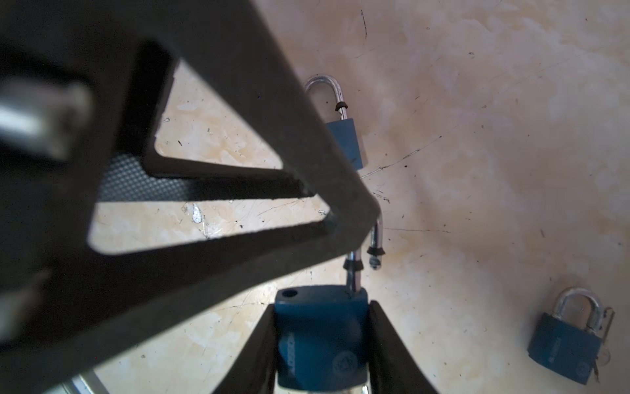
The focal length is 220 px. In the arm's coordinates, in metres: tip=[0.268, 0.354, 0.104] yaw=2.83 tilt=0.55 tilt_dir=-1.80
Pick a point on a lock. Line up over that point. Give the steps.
Lock: pixel (563, 348)
Going straight down, the gripper lands at: (316, 318)
Offset right in the image ≈ 0.177 m
Offset up in the image ≈ -0.052 m
Image right, in the arm's axes = (cos(yaw), sin(yaw)) = (cos(2.83), sin(2.83)) = (-0.952, 0.307)
Image up, in the arm's axes = (-sin(yaw), cos(yaw)) = (-0.307, -0.952)
Move = offset right * image right + offset up * image up = 0.177 * (-0.952, 0.307) + (-0.052) * (-0.307, -0.952) = (-0.153, 0.104) m
Target = tip + move = (0.268, 0.354) + (-0.153, 0.104) = (0.115, 0.458) m
Distance to move = sqrt((-0.153)^2 + 0.104^2) = 0.185 m
Lined up before moving (within 0.02 m)? 0.185 >= 0.02, so no
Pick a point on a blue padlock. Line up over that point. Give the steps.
Blue padlock: pixel (320, 315)
Going straight down, the gripper lands at: (316, 318)
Offset right in the image ≈ 0.002 m
Offset up in the image ≈ 0.006 m
Image right, in the arm's axes = (cos(yaw), sin(yaw)) = (cos(2.83), sin(2.83)) = (-0.952, 0.307)
Image up, in the arm's axes = (-sin(yaw), cos(yaw)) = (-0.307, -0.952)
Move = offset right * image right + offset up * image up = 0.002 * (-0.952, 0.307) + 0.006 * (-0.307, -0.952) = (-0.004, -0.005) m
Target = tip + move = (0.268, 0.354) + (-0.004, -0.005) = (0.264, 0.349) m
Distance to move = sqrt((-0.004)^2 + (-0.005)^2) = 0.006 m
Lined up before moving (within 0.02 m)? 0.006 < 0.02, so yes
